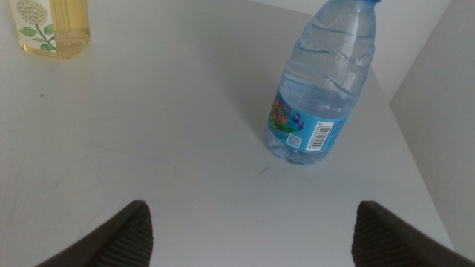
distance, fingertips to the bottle at [327, 67] ... 16.4 centimetres
end effector to the blue label axial ... 15.7 centimetres
